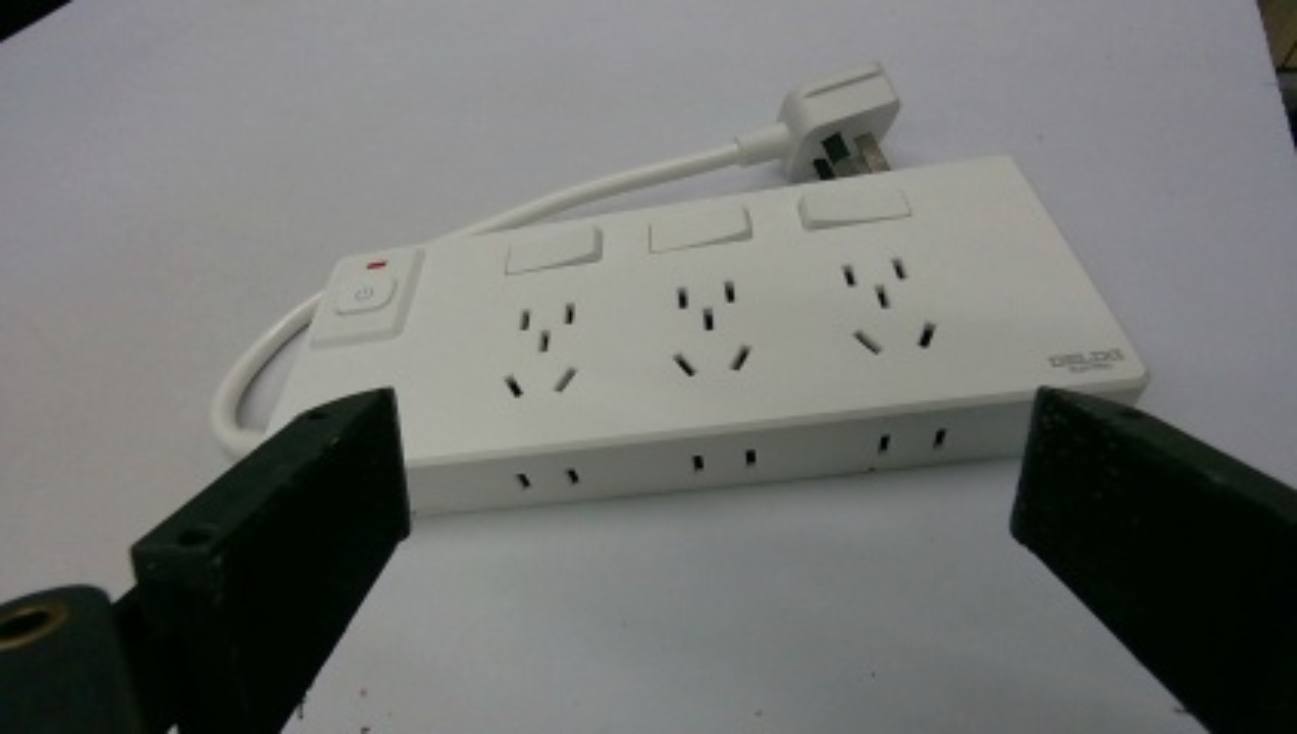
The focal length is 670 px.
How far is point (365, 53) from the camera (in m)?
0.385
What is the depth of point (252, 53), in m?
0.420
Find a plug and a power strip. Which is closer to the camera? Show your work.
Plug: at (839, 111), depth ≈ 20.9 cm
Power strip: at (818, 328), depth ≈ 16.4 cm
Compare the depths: 16.4 < 20.9
Closer to the camera: power strip
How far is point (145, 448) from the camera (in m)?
0.214
